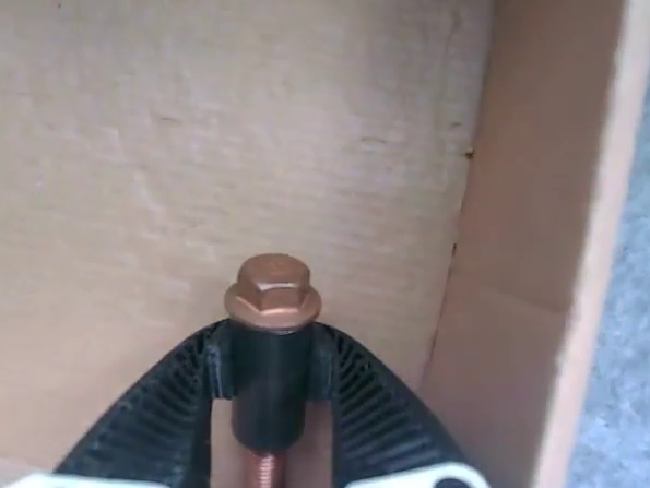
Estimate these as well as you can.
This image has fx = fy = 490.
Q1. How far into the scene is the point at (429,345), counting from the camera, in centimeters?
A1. 14.0 cm.

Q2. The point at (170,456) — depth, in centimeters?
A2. 8.2 cm.

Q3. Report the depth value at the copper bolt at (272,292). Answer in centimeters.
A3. 10.6 cm.

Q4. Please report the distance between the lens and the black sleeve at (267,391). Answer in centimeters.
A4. 11.3 cm.

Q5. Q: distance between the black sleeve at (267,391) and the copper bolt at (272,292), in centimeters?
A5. 2.4 cm.

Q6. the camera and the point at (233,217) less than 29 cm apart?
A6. Yes.

